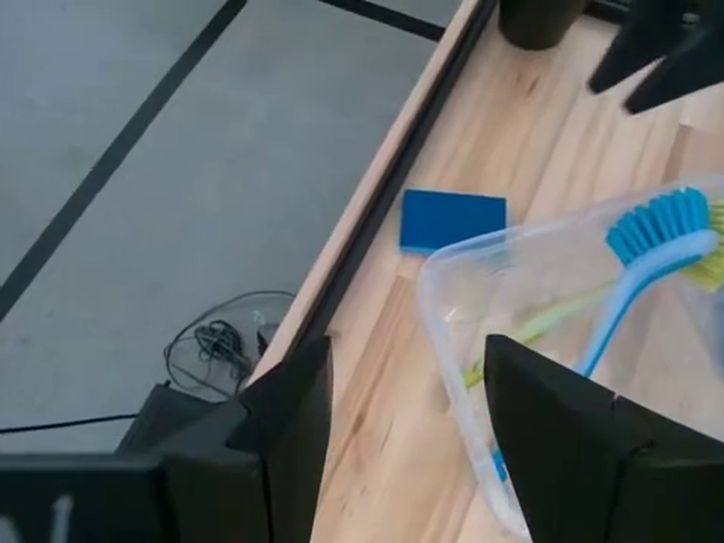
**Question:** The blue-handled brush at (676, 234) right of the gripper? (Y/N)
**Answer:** Y

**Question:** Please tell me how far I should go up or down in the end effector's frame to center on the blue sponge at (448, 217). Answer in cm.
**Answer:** down 5.7

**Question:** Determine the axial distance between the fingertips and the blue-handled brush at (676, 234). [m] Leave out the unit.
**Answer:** 0.213

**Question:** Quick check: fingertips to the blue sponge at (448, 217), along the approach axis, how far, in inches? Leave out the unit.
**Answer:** 15.2

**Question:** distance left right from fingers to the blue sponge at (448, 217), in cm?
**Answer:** right 7.0

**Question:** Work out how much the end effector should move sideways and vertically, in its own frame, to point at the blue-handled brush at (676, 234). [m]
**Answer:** right 0.192, down 0.028

